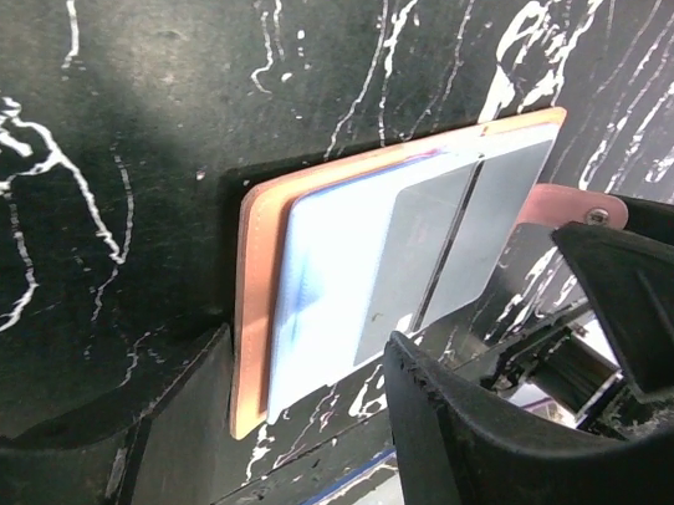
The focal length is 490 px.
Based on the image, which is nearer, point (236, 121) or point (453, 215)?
point (236, 121)

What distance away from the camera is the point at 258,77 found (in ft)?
0.347

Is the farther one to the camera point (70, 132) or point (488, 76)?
point (488, 76)

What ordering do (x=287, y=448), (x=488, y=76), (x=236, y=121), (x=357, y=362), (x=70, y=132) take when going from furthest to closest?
(x=287, y=448) → (x=357, y=362) → (x=488, y=76) → (x=236, y=121) → (x=70, y=132)

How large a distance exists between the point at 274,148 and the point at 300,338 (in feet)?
0.220

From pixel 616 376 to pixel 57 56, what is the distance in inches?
19.29

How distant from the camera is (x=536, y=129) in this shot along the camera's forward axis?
0.630 feet

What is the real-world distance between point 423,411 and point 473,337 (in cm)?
24.5

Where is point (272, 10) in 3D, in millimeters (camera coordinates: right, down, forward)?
(-13, -49, 99)

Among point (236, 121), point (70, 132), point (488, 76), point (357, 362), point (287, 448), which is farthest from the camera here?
point (287, 448)

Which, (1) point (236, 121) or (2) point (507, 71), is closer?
(1) point (236, 121)

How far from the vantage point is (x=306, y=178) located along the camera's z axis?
0.125 m

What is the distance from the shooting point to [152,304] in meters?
0.121

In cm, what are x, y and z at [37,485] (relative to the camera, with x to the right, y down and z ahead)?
(-3.0, 2.3, 4.6)

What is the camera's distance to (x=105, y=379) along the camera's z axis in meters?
0.124

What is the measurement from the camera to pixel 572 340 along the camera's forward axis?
1.572 ft

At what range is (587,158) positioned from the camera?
27.0 centimetres

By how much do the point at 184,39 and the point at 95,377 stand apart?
0.086 metres

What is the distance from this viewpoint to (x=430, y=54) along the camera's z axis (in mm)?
139

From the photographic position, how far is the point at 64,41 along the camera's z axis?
0.077 meters

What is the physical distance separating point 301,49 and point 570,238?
0.155 metres

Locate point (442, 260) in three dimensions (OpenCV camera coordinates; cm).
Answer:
(4.2, 0.3, 19.7)

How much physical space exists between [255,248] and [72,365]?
0.175ft
